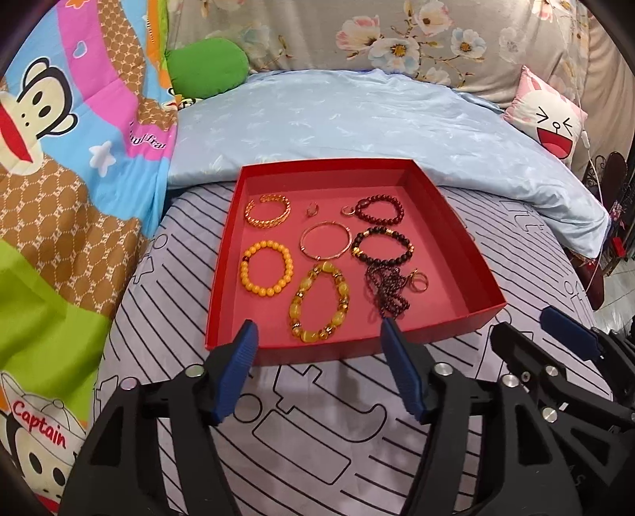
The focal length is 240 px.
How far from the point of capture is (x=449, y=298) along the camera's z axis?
0.724 feet

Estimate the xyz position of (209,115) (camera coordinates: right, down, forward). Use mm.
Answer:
(-272, -358, 493)

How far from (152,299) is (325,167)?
0.267 metres

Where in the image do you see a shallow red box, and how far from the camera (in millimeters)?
[472, 273], 207 millimeters

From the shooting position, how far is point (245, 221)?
29.3 cm

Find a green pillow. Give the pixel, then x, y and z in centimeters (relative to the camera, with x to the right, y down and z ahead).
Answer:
[206,67], at (-39.0, -67.2, 59.7)

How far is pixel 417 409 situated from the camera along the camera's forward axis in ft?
0.198

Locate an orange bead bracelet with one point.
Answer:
(264,267)

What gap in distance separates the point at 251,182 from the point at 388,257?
203mm

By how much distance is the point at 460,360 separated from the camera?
0.180 meters

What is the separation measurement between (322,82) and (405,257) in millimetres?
767

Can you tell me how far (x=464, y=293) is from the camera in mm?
219

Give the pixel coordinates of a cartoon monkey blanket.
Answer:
[59,139]

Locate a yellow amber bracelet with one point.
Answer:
[320,307]

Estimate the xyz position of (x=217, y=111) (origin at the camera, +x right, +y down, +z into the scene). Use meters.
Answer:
(-0.257, -0.376, 0.508)

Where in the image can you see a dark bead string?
(387,289)

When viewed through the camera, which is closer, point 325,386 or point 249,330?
point 249,330

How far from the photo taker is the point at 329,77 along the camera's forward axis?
2.413 feet

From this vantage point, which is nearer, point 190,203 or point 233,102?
point 190,203

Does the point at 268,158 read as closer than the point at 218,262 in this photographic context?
No

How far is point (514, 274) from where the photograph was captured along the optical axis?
23.6cm

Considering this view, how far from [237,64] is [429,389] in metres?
1.052

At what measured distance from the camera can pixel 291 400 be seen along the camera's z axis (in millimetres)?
168
